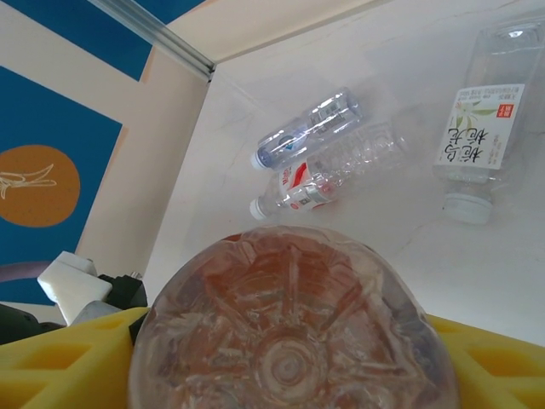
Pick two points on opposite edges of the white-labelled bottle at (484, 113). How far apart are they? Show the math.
Actual size: about 7.3 cm
Edges: (454, 102), (525, 128)
Size in the image = sqrt((525 - 454)^2 + (128 - 102)^2) = 76 px
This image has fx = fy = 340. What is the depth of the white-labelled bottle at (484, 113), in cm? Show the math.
Distance = focal length * actual size / size in the image = 340 * 7.3 / 76 = 32.7 cm
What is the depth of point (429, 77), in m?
0.408
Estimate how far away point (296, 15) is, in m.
0.617
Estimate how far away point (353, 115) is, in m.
0.443
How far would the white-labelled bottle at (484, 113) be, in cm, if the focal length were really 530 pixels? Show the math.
Distance = focal length * actual size / size in the image = 530 * 7.3 / 76 = 50.9 cm
